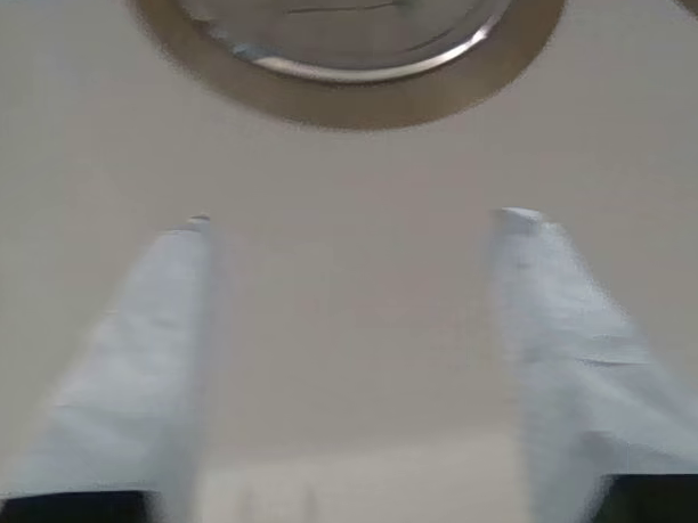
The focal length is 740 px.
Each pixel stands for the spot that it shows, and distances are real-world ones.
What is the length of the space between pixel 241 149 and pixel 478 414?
0.206 metres

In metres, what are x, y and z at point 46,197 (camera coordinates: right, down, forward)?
(-0.179, -0.038, 0.424)

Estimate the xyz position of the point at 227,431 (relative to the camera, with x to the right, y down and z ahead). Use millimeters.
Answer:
(-65, 90, 388)

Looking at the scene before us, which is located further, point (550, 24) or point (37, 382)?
point (550, 24)

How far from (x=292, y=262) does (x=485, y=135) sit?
0.145 m

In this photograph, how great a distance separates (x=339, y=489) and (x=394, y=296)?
11.1cm

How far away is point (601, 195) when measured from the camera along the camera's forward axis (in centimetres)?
45.8

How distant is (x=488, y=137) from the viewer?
1.530 ft

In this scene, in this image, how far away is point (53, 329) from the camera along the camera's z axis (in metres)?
0.396

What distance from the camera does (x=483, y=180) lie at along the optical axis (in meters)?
0.456

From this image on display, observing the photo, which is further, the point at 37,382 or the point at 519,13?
the point at 519,13

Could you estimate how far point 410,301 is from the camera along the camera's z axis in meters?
0.425

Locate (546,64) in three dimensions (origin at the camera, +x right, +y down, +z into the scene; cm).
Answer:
(12.5, -12.7, 49.1)

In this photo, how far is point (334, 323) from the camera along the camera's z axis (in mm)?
417

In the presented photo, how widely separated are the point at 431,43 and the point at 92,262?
0.825ft

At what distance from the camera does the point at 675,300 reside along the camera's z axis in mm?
438

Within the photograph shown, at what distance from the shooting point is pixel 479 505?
389 millimetres

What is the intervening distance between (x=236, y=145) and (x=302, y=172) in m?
0.044

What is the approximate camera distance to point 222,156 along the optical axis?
1.460ft

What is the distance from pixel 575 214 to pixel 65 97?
31.9cm
